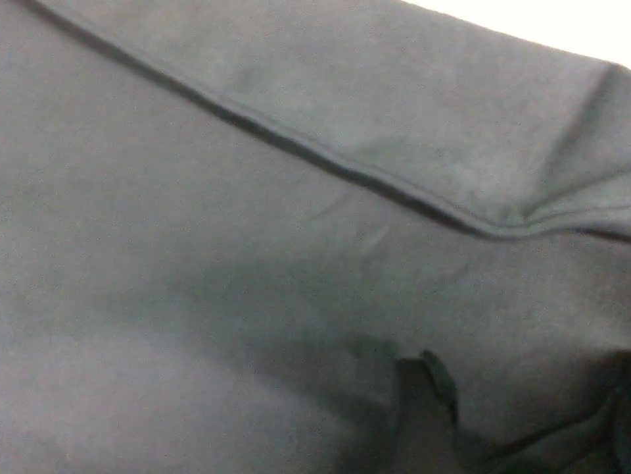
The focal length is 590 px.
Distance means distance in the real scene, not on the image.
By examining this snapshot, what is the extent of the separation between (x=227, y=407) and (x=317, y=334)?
1.14 inches

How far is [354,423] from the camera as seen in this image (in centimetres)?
13.8

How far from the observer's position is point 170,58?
0.510 feet

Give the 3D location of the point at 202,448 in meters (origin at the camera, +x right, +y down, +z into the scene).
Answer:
(-0.028, 0.052, 0.146)

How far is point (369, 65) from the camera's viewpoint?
144 millimetres

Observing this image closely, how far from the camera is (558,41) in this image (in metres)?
0.13

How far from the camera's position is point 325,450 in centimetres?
13.9

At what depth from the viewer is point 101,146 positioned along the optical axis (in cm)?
15.9

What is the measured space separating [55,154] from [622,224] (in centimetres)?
14.0

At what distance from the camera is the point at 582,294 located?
129mm

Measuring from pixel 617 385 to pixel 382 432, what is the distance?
5.1cm

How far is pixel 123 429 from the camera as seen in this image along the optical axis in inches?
5.94

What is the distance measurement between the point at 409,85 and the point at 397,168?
0.78 inches

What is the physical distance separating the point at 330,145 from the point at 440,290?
0.04 meters

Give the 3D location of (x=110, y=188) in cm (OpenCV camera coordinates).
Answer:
(-5.4, -1.3, 15.7)

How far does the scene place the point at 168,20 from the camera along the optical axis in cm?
15.6

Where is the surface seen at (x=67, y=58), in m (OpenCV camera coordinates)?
(-0.067, -0.048, 0.163)

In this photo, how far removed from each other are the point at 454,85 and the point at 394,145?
0.063ft
